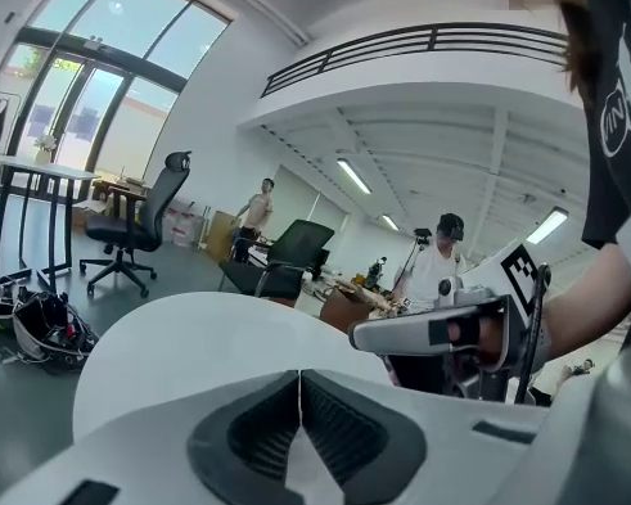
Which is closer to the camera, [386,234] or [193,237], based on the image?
[193,237]

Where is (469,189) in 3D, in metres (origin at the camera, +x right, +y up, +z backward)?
(2.471, 1.053, -2.687)

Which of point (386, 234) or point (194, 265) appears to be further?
point (386, 234)

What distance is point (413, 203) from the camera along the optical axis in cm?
444.7

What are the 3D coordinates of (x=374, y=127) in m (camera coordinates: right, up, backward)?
(0.852, 1.772, -2.522)

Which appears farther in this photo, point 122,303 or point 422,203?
point 422,203

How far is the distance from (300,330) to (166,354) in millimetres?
270

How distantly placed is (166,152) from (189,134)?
1.710 feet

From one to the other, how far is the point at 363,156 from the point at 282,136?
1.900m

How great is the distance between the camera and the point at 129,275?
109.3 cm

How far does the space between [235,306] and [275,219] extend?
4456 millimetres

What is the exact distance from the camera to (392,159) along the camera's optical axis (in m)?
2.879

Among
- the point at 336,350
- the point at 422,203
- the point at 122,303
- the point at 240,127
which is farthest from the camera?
the point at 422,203

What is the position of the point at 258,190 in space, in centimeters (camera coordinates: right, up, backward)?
(-121.5, 137.3, -408.6)

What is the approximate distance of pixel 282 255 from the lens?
1550 mm

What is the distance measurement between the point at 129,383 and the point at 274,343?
0.233 meters

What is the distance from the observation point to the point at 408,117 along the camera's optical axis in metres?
2.024

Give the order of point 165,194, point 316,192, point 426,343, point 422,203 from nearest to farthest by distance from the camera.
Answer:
1. point 426,343
2. point 165,194
3. point 422,203
4. point 316,192

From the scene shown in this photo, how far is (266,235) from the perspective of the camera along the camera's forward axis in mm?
4608

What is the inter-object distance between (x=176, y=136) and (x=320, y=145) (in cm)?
269.1

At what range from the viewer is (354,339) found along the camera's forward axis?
154mm

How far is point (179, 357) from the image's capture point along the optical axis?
17.9 centimetres

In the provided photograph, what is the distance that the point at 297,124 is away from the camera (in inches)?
125.71
